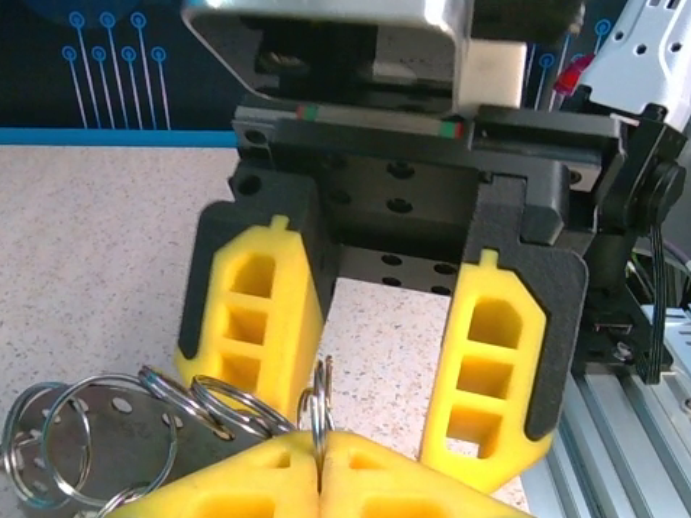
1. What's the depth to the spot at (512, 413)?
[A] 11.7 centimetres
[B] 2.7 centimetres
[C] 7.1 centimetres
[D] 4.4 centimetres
A
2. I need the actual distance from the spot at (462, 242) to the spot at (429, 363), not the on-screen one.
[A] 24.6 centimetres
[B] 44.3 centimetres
A
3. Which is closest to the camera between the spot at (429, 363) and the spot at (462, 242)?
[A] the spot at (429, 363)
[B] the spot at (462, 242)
B
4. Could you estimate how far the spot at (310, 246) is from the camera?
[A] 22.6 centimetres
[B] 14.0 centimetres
B
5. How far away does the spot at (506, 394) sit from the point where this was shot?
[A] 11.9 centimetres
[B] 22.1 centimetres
A
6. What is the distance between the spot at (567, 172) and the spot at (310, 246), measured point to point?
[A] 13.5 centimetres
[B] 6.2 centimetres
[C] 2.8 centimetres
B
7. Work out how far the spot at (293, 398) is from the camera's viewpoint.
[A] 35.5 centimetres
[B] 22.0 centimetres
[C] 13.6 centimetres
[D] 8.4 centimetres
C
